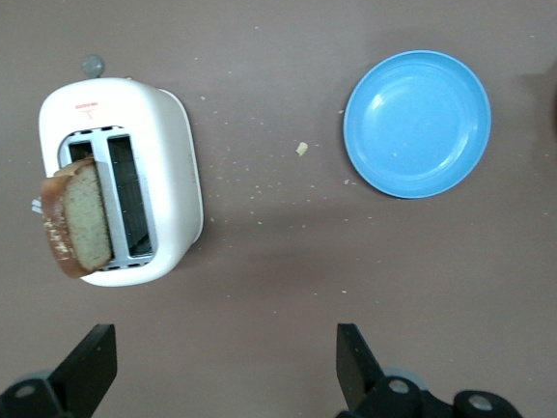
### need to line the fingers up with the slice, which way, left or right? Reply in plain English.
Relative to the gripper, the slice is on the left.

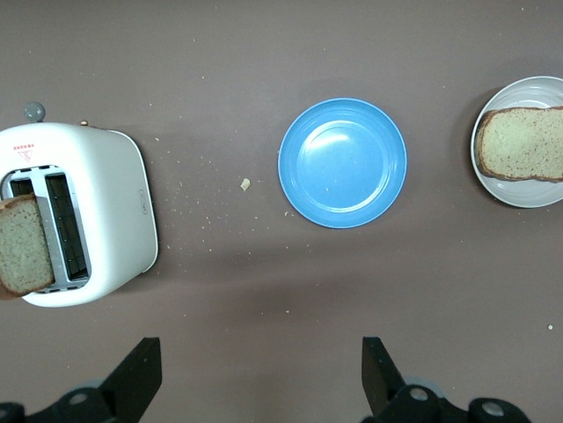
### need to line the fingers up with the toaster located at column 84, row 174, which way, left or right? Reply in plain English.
Relative to the gripper, the toaster is on the left.

